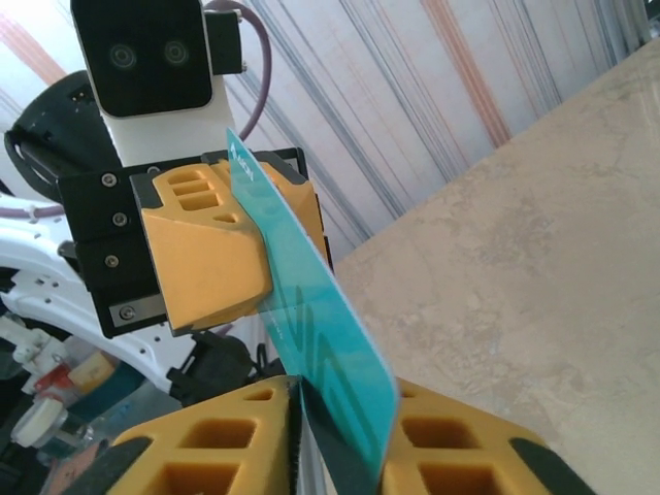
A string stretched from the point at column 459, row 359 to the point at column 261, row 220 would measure 14.9 in.
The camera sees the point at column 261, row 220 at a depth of 3.8 in.
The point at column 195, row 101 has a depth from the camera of 6.4 in.
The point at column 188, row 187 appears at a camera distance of 5.0 in.
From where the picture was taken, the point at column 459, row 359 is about 16.5 in away.
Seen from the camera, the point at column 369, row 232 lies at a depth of 30.5 in.
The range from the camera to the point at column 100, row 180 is 5.9 in.
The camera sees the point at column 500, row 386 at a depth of 14.6 in.
